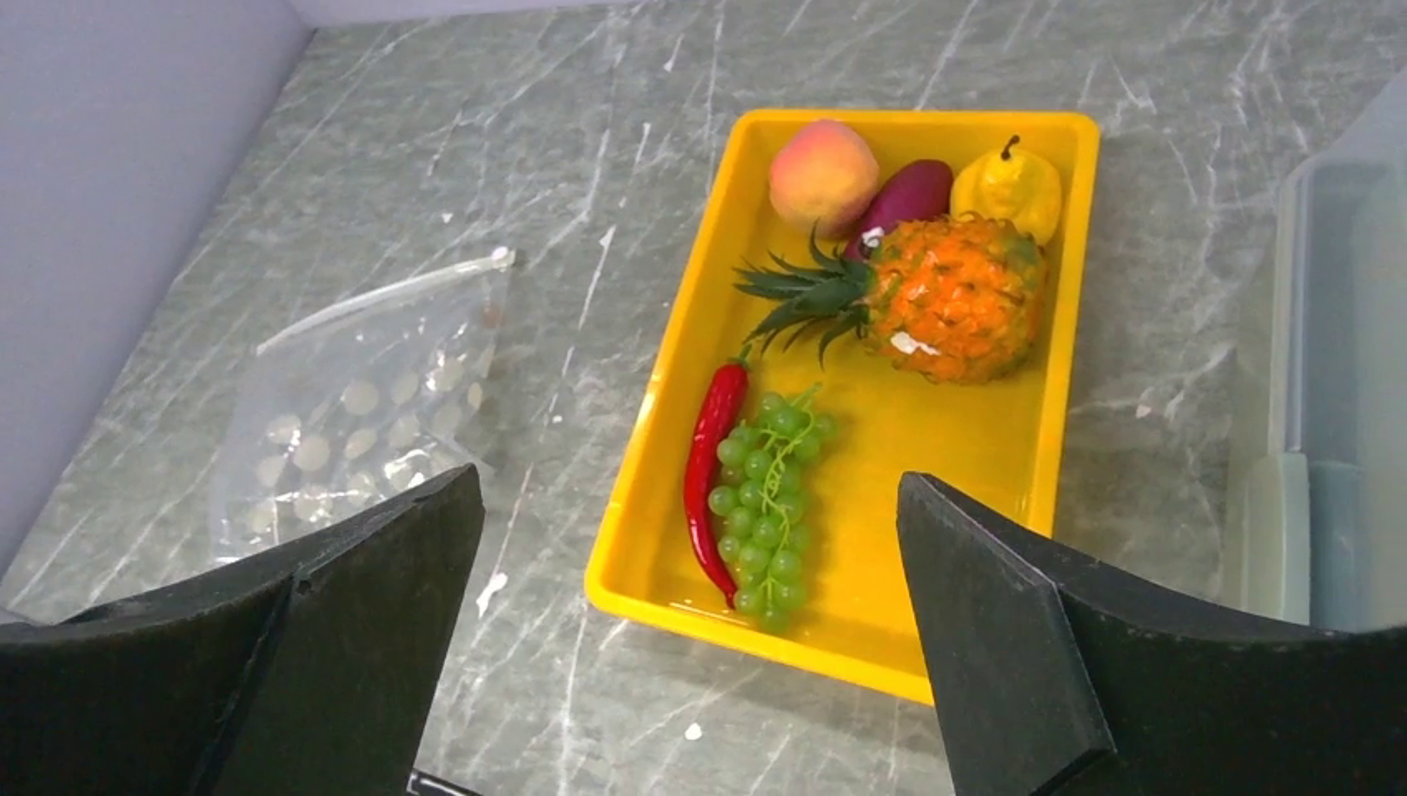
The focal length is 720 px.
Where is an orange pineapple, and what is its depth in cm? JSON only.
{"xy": [939, 302], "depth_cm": 40.1}
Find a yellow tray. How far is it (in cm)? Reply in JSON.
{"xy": [979, 435], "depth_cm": 45.3}
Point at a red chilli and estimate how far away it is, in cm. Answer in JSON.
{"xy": [725, 397], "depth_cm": 48.4}
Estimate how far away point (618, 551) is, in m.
0.43
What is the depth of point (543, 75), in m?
0.72
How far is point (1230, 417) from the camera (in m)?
0.42
